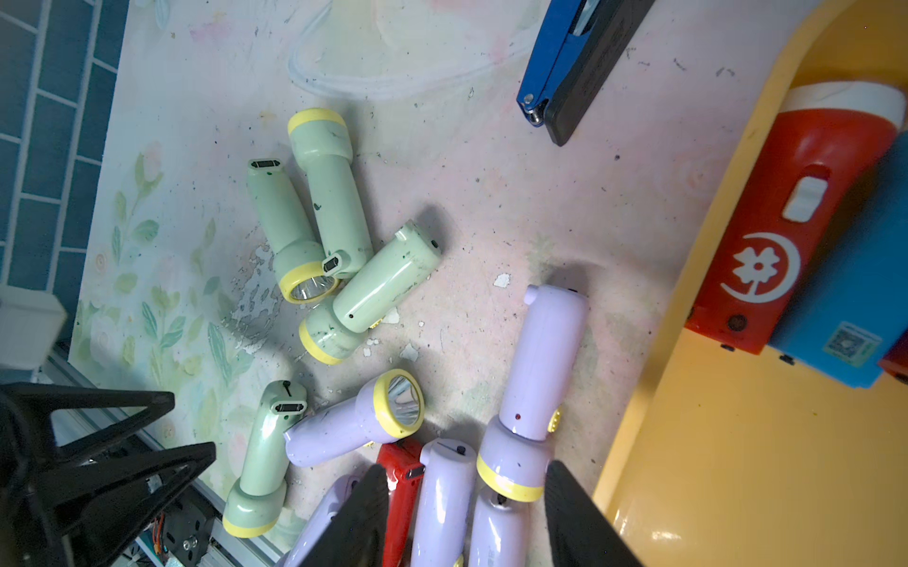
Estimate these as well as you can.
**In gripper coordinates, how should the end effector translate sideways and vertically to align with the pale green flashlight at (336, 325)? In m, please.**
left: 0.093 m / down: 0.039 m

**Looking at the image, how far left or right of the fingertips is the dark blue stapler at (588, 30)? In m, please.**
right: 0.073 m

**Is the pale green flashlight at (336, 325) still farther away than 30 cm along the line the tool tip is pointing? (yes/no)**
no

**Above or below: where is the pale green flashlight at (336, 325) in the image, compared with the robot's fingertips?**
above

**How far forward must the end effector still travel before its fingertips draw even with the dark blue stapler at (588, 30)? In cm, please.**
16.6 cm

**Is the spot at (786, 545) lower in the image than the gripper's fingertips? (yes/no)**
yes

